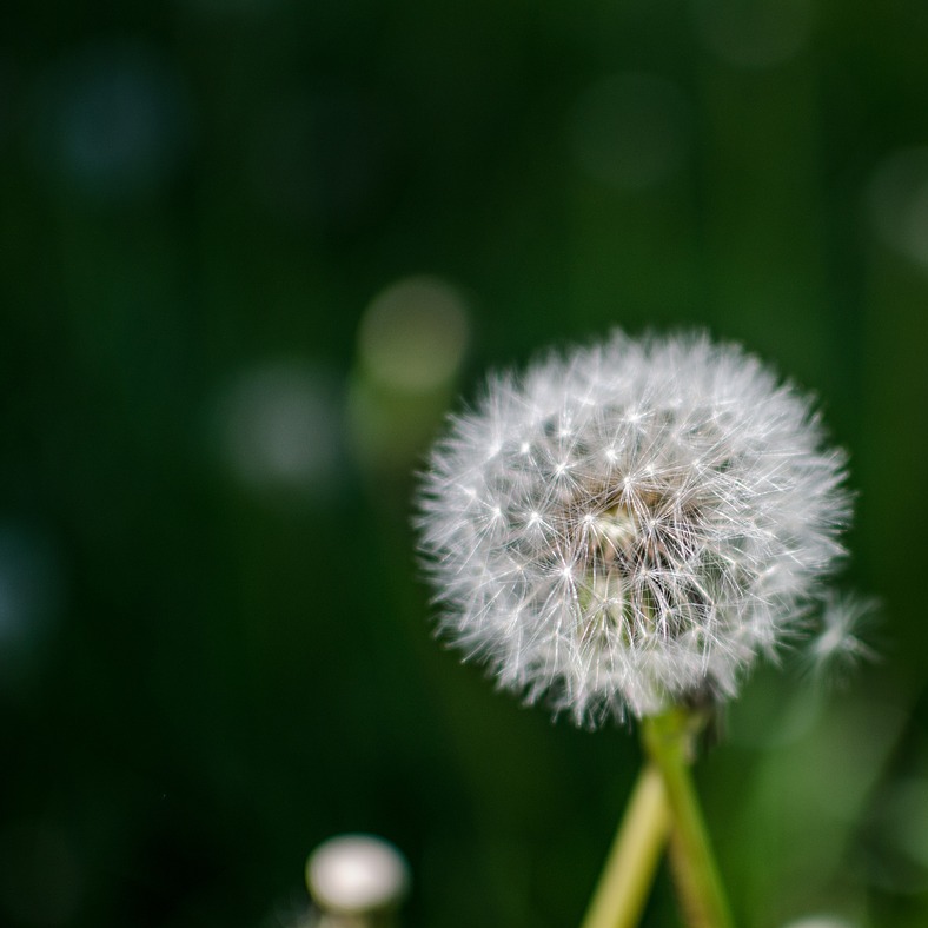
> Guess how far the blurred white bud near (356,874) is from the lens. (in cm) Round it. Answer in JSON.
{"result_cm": 20}
